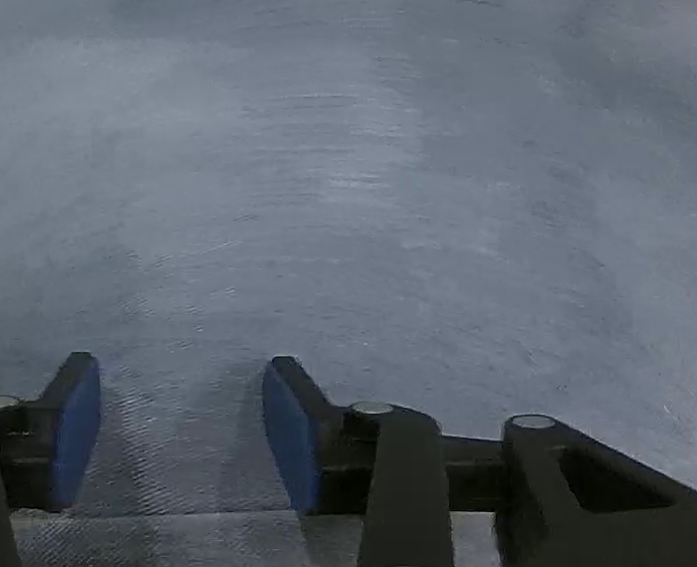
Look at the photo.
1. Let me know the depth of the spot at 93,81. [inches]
approximately 7.9 in
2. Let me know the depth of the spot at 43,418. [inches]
approximately 3.7 in
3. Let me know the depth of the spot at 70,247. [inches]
approximately 6.8 in
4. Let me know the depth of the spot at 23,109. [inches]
approximately 7.7 in
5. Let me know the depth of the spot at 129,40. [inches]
approximately 8.2 in
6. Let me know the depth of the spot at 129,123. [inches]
approximately 7.6 in
